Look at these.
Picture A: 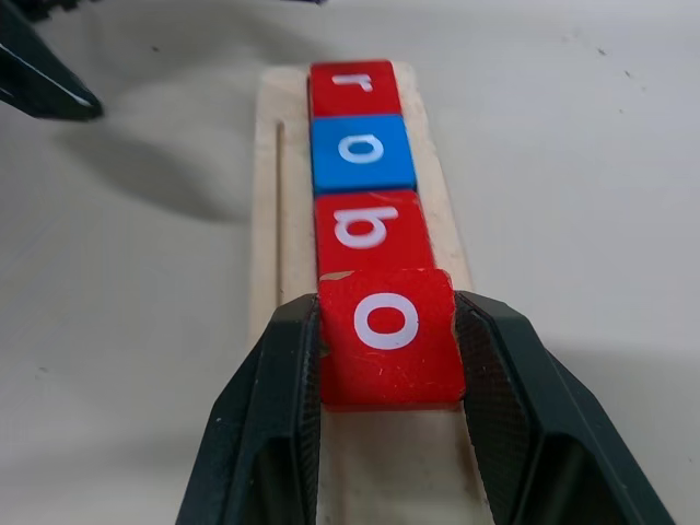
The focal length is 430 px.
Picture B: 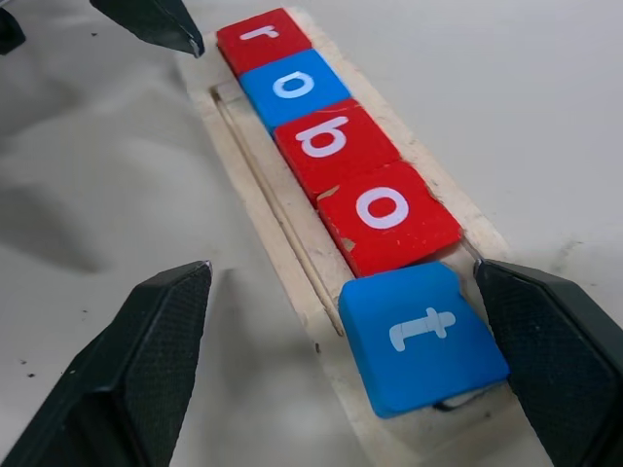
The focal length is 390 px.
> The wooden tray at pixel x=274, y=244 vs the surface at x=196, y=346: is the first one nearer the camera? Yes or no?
No
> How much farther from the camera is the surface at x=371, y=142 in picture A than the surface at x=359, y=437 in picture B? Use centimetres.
4.4 cm
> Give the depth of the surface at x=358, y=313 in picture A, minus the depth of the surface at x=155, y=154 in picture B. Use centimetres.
-4.4 cm
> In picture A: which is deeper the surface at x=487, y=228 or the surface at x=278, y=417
The surface at x=487, y=228
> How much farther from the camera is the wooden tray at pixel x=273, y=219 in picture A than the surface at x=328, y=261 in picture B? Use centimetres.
2.2 cm
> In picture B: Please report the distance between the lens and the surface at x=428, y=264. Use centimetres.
Roughly 9.2 cm
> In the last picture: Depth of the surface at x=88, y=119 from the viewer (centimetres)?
Roughly 15.2 cm
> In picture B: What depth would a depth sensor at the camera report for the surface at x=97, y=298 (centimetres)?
Roughly 11.3 cm
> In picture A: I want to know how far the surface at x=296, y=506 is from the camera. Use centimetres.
Roughly 6.3 cm
